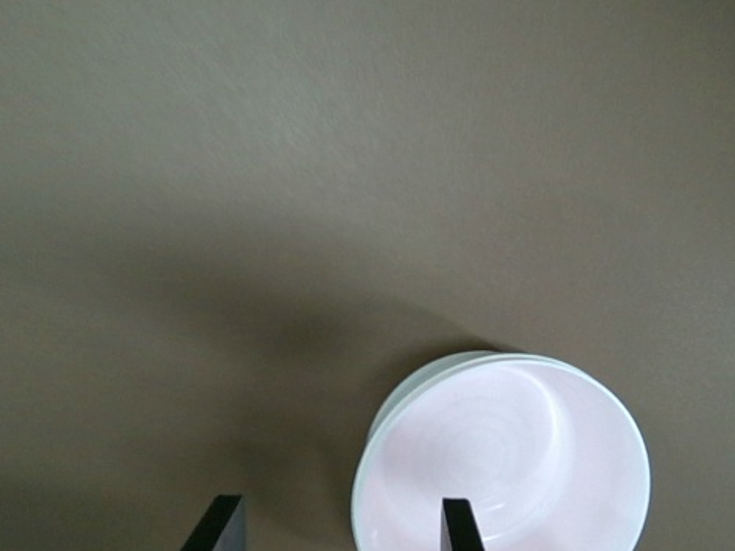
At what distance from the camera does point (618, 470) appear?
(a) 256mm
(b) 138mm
a
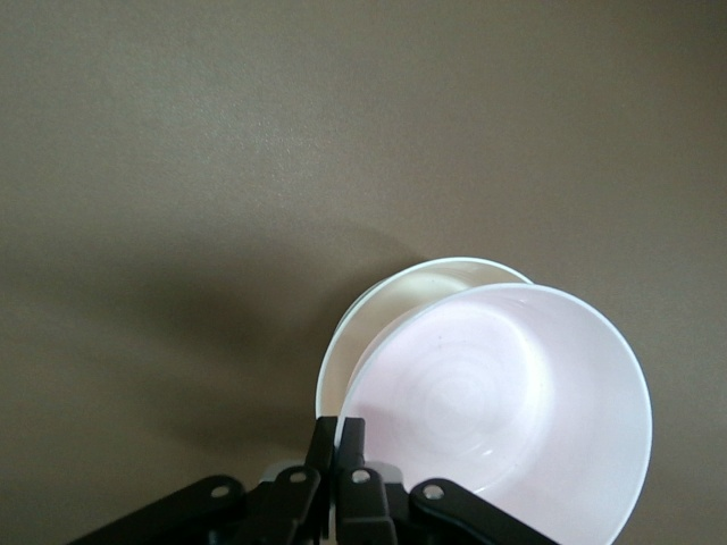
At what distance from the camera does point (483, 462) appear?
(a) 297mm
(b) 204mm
b
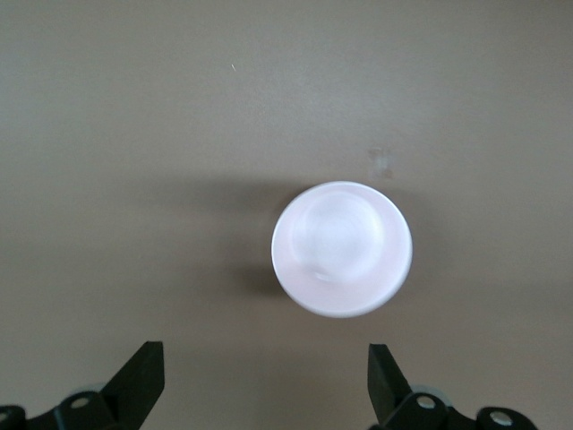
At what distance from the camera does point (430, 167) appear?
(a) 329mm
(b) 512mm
a
